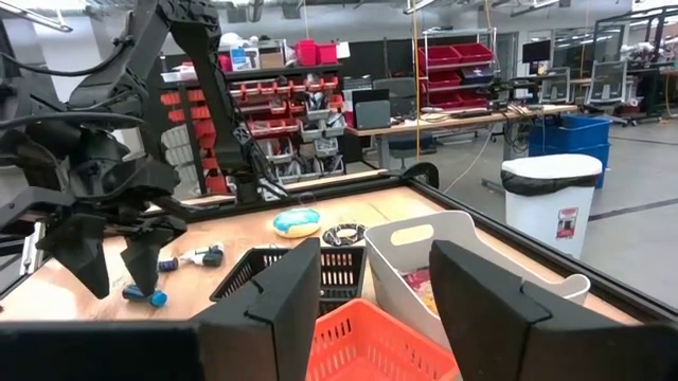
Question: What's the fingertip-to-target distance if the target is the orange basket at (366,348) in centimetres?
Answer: The orange basket at (366,348) is 22.1 centimeters away.

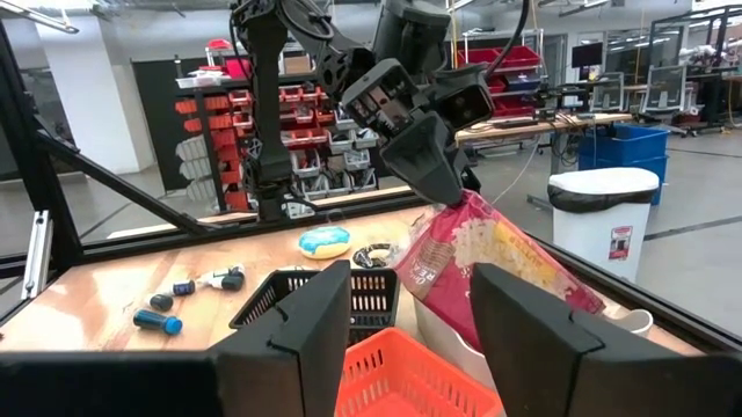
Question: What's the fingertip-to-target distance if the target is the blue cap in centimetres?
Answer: The blue cap is 40.1 centimeters away.

